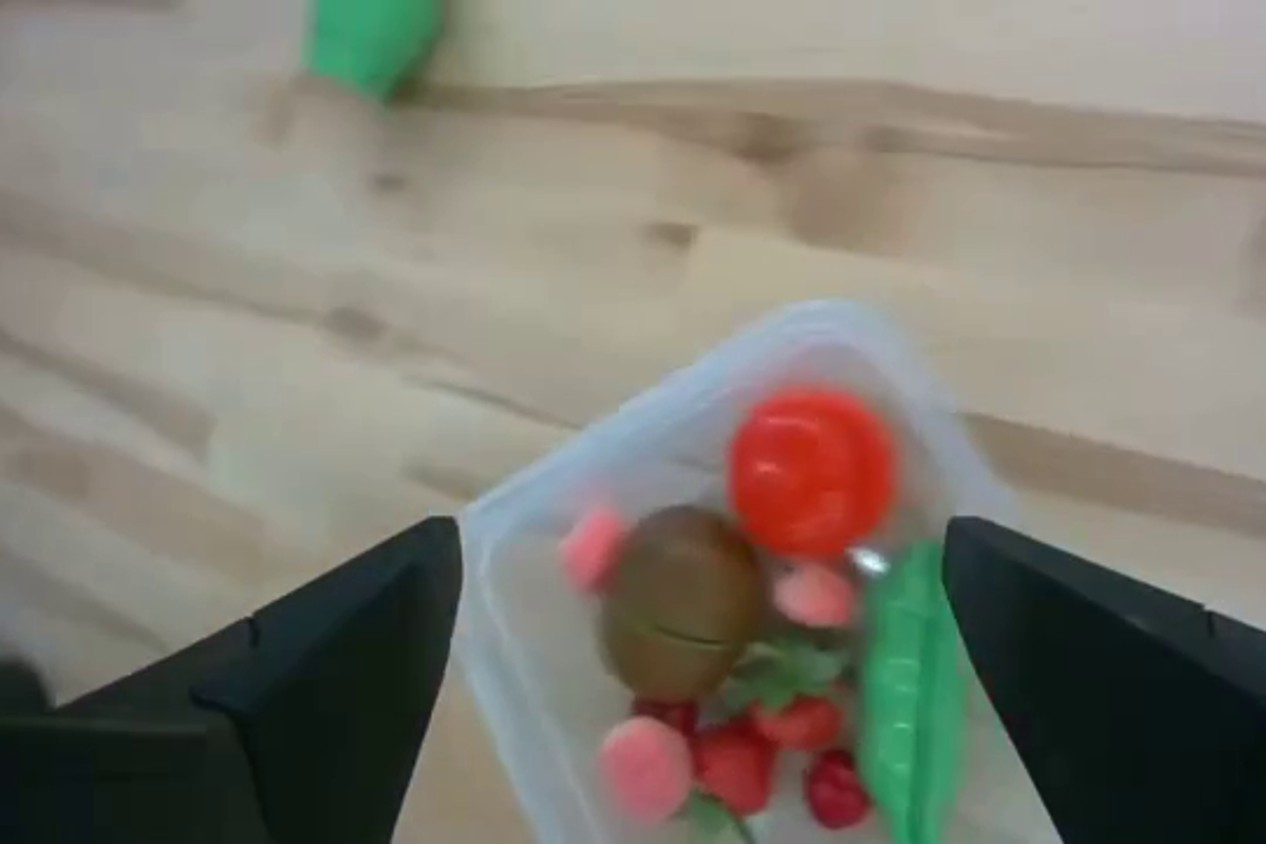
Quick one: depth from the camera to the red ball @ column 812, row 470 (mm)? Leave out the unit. 225
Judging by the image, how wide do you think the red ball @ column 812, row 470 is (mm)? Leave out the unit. 50
